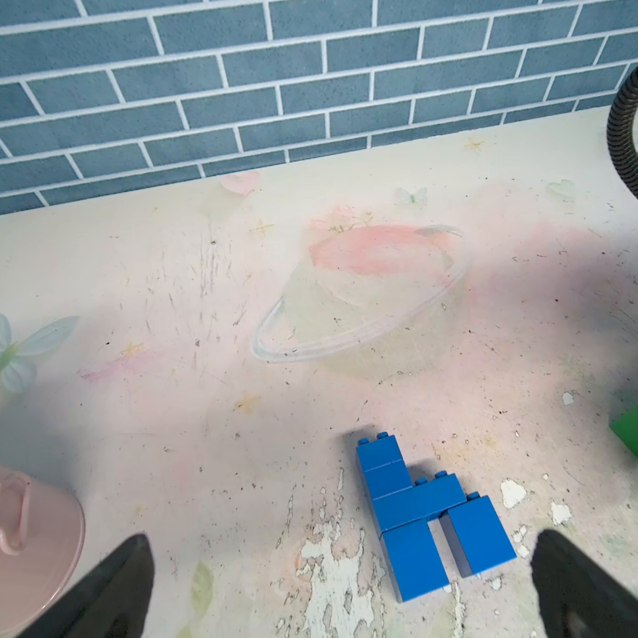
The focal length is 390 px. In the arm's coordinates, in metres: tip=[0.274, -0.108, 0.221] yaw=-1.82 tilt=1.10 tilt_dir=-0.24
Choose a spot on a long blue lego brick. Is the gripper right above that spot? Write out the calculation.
Long blue lego brick: pixel (475, 533)
Going straight down, the gripper lands at: (343, 592)
Error right in the picture: about 0.088 m
Error up in the picture: about 0.030 m
Picture right, in the arm's axes = (cos(yaw), sin(yaw)) = (cos(-1.82), sin(-1.82)) = (-0.247, -0.969)
Picture up, in the arm's axes = (-sin(yaw), cos(yaw)) = (0.969, -0.247)
Move = error right * picture right + error up * picture up = 0.088 * (-0.247, -0.969) + 0.030 * (0.969, -0.247) = (0.007, -0.093) m
Goal = tip + move = (0.274, -0.108) + (0.007, -0.093) = (0.281, -0.201) m
Length of the move = sqrt(0.007^2 + (-0.093)^2) = 0.093 m
Lined up (within 0.02 m)? 0.093 >= 0.02, so no
